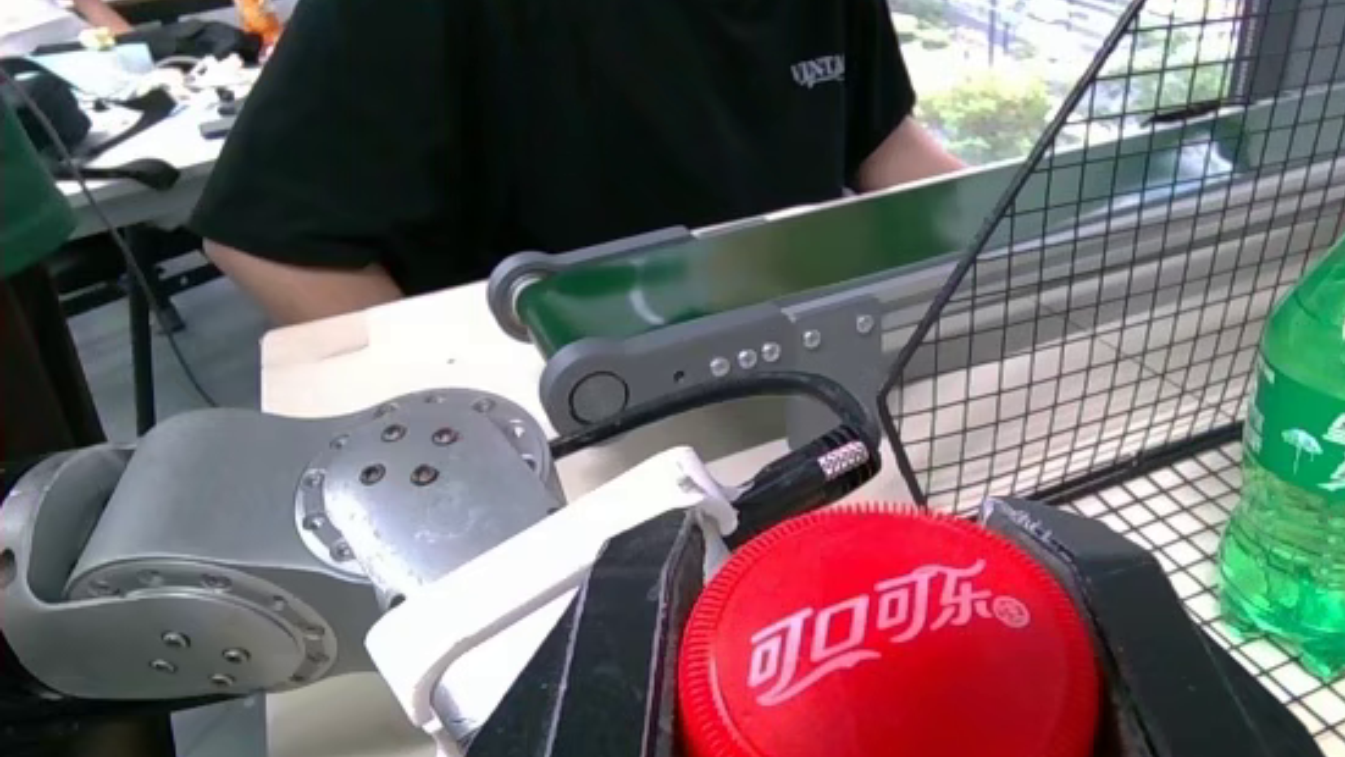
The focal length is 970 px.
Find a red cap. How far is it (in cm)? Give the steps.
Location: (887, 721)
Opposite edges: (682, 728), (1094, 728)
Size in pixels = 1094 - 682 = 412 px
Physical size ≈ 2.9 cm
Distance from the camera = focal length * physical size / size in pixels = 970 * 2.9 / 412 = 6.8 cm
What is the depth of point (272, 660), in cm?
21.5
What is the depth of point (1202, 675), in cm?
6.7
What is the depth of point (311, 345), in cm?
56.3
